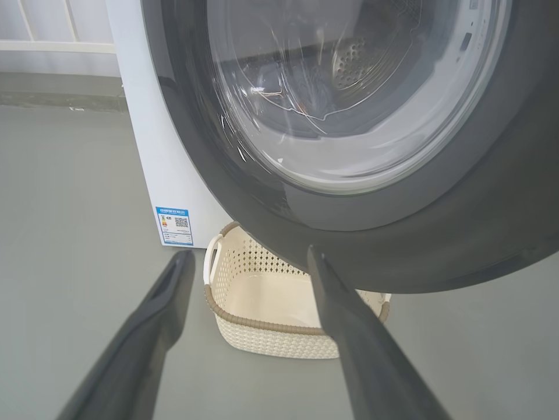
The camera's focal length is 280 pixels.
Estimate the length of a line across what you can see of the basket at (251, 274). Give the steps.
Real span ≈ 23.2 cm
Edge pixels: (232, 223), (284, 356)
Apparent span = √((284 − 232)² + (356 − 223)²) = 143 px
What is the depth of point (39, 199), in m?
0.744
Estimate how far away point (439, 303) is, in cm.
56.7
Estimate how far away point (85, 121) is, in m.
1.116
